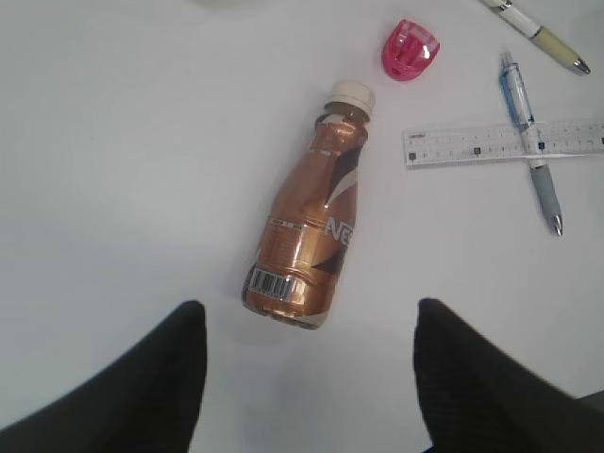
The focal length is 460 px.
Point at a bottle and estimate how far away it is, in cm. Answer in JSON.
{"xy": [293, 278], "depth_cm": 27.7}
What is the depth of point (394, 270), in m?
0.345
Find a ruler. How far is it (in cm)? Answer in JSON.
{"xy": [564, 139], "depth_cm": 36.0}
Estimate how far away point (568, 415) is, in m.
0.070
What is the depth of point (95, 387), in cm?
7.9
